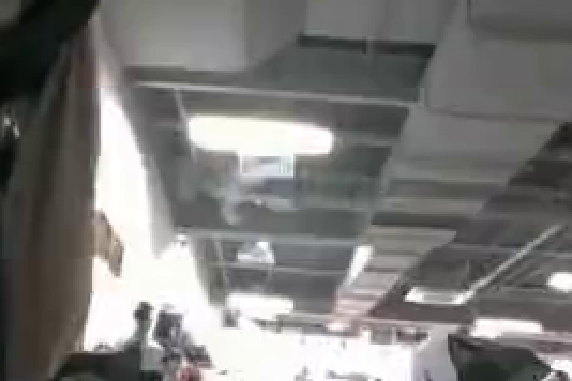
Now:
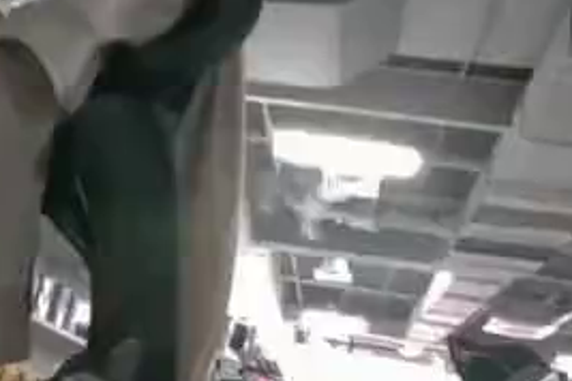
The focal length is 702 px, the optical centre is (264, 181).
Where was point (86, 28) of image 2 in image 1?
out of view
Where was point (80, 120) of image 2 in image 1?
out of view
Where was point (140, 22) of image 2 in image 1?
out of view
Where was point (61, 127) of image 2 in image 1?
out of view
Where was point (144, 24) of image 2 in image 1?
out of view
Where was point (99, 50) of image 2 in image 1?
out of view
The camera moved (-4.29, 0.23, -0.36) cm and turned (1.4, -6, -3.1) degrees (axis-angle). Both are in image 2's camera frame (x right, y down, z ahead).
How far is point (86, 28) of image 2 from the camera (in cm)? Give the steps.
In image 1: out of view, so can't triangulate
Depth by eye ≈ 39.7 cm
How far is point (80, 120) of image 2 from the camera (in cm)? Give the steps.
In image 1: out of view, so can't triangulate
Depth by eye ≈ 38.2 cm
